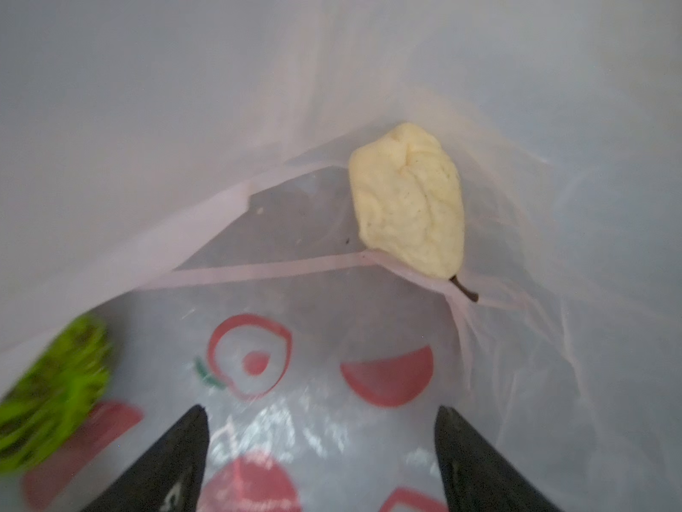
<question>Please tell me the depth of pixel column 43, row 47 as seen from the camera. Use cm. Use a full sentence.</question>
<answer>The depth of pixel column 43, row 47 is 19.5 centimetres.</answer>
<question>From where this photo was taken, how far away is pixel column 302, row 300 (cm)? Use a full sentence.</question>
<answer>The z-distance from the camera to pixel column 302, row 300 is 18.6 centimetres.</answer>
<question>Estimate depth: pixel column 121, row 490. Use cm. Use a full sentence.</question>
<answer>Pixel column 121, row 490 lies at roughly 5.8 centimetres from the camera.</answer>
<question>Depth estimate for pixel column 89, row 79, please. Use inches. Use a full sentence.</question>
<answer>Relative to the camera, pixel column 89, row 79 sits at a depth of 7.7 inches.</answer>
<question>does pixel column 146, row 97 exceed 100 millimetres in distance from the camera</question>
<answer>yes</answer>
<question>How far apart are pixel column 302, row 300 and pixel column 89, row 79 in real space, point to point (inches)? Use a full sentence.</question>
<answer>The segment joining pixel column 302, row 300 and pixel column 89, row 79 has a length of 8.4 inches.</answer>
